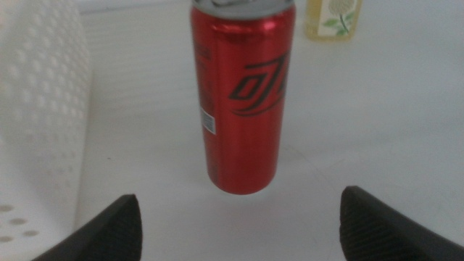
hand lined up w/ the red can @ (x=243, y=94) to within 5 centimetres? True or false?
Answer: True.
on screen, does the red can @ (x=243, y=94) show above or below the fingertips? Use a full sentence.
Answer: The red can @ (x=243, y=94) appears above the fingertips in the picture.
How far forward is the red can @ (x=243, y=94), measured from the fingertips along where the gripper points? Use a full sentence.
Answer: Projected onto the approach axis, the distance from the fingertips to the red can @ (x=243, y=94) comes to 7 centimetres.
